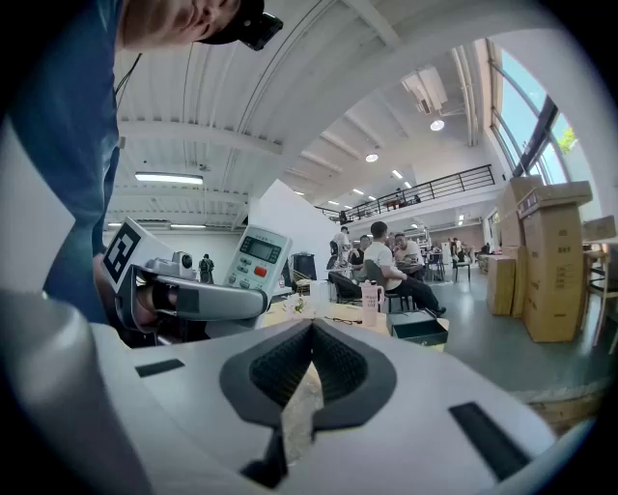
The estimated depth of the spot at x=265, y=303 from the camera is 0.4 feet.
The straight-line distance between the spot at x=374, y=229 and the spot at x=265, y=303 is 5.7 feet.
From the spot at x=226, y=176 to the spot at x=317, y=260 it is 11.4 feet.
